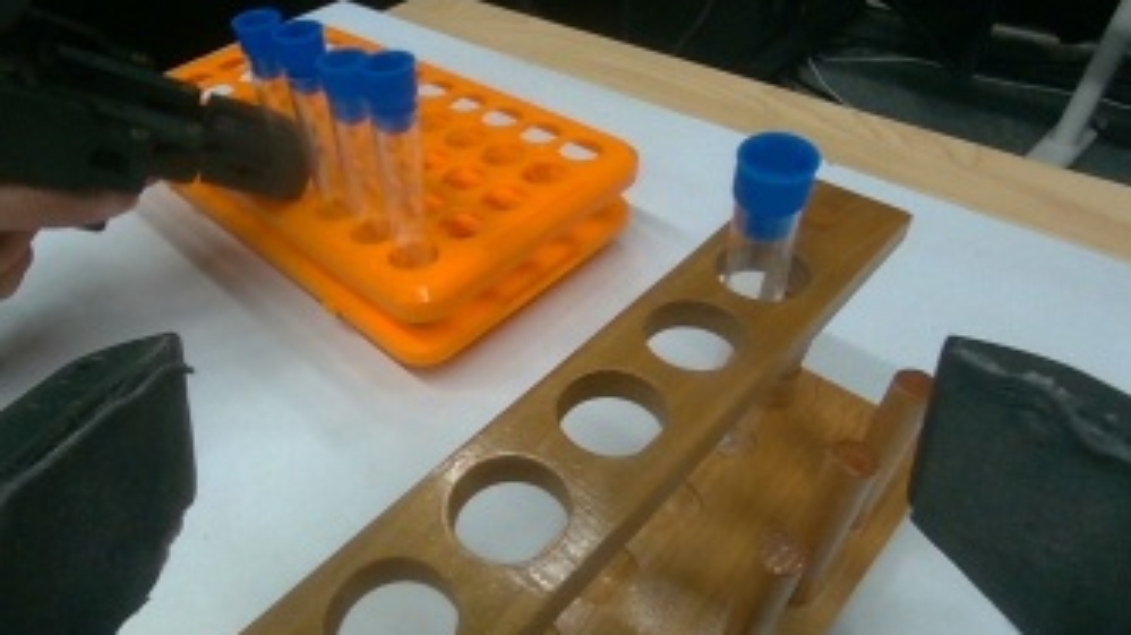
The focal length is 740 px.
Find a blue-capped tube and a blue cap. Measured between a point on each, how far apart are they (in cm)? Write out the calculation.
Blue-capped tube: at (388, 66), depth ≈ 21.1 cm
Blue cap: at (779, 161), depth ≈ 15.5 cm
Gap in the image plane ≈ 9.7 cm
Depth gap = 21.1 − 15.5 = 5.6 cm
Straight-line distance = √(gap in the image plane² + depth gap²) = √(9.7² + 5.6²) = 11.2 cm
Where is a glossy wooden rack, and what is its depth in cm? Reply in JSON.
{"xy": [708, 514], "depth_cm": 21.1}
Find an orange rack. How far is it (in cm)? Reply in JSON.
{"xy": [528, 171], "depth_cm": 29.4}
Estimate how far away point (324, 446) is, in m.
0.260
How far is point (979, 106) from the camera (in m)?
1.592
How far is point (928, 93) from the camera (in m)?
1.649
